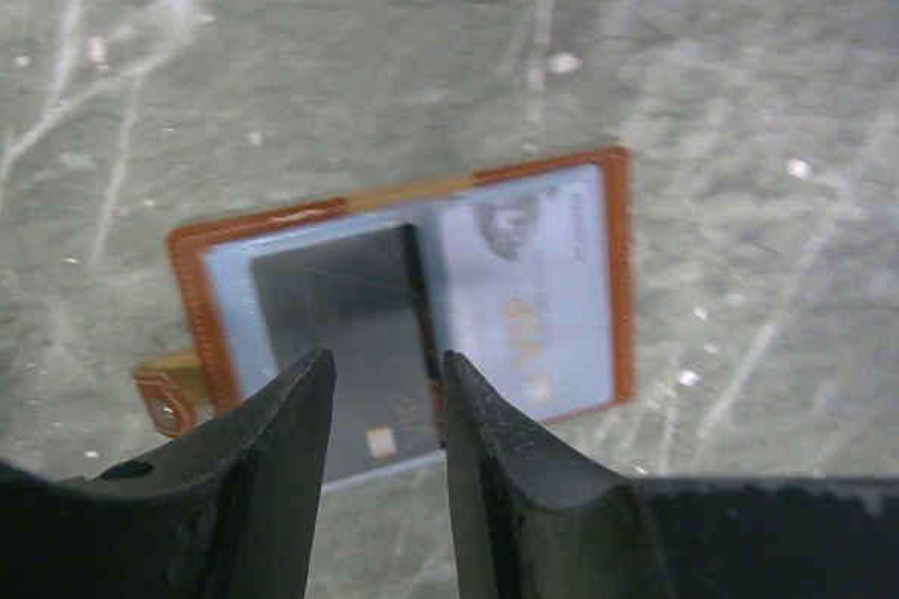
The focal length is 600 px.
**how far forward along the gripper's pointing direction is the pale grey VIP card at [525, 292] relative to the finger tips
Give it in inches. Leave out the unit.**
2.3

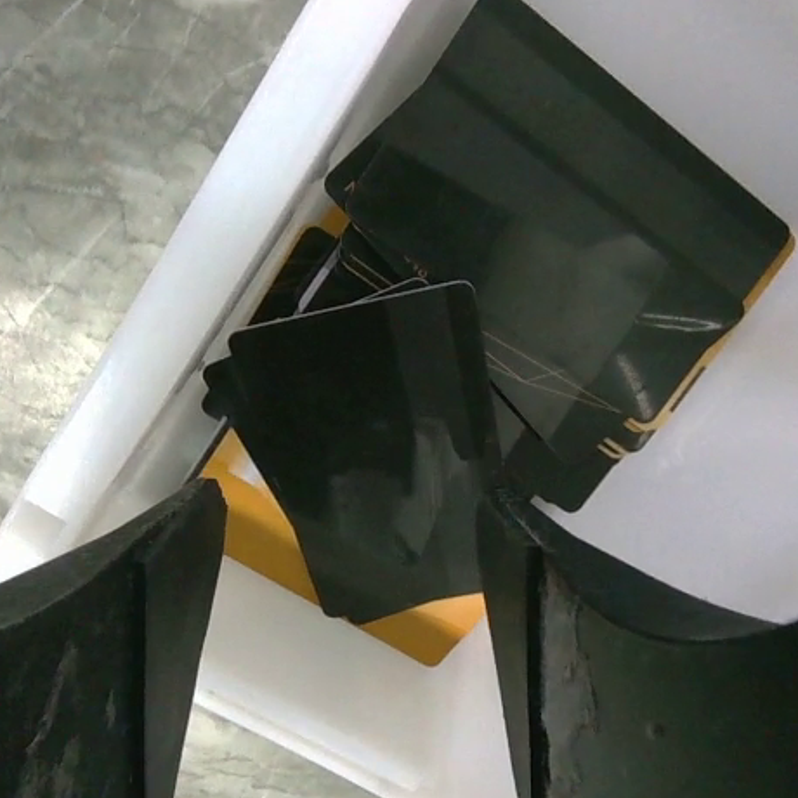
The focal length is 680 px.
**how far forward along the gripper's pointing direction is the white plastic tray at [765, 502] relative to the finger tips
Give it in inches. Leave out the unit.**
0.8

